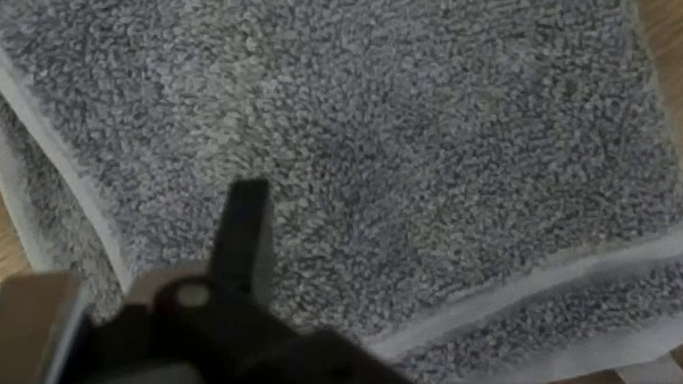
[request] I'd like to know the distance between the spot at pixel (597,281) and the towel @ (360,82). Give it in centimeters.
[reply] 9.8 centimeters.
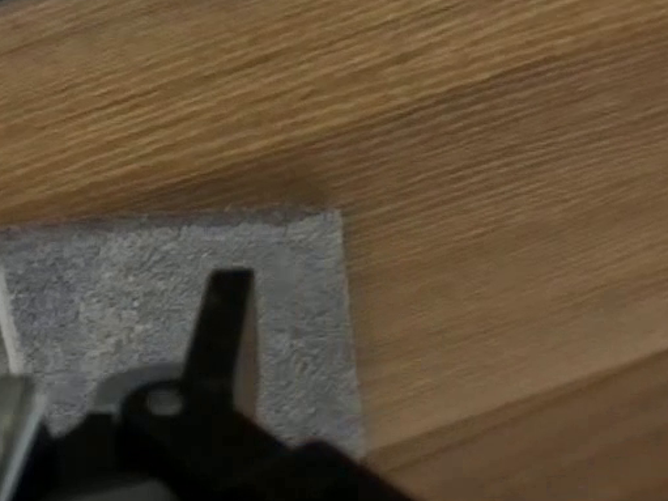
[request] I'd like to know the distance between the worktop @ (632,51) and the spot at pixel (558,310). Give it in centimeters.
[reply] 14.0 centimeters.
